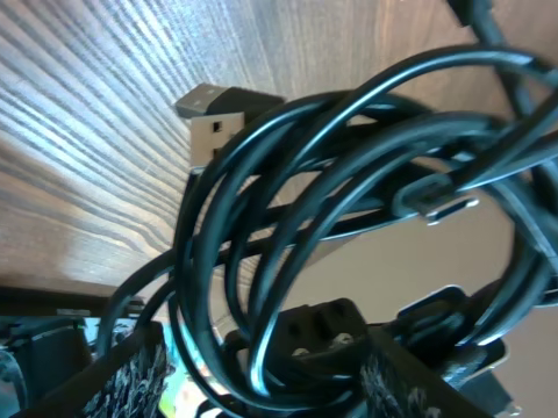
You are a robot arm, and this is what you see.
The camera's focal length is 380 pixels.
distance between the surface at (164, 354) and the surface at (265, 297): 1.2 inches
depth to the surface at (265, 297): 3.6 inches
the surface at (164, 354) distance from lens: 3.7 inches
the surface at (438, 394) camera distance: 2.4 inches
how much farther the surface at (297, 112) is than the surface at (101, 373): 0.8 inches
distance between the surface at (297, 112) and the surface at (438, 394): 2.4 inches
camera range to the surface at (462, 372): 4.2 inches
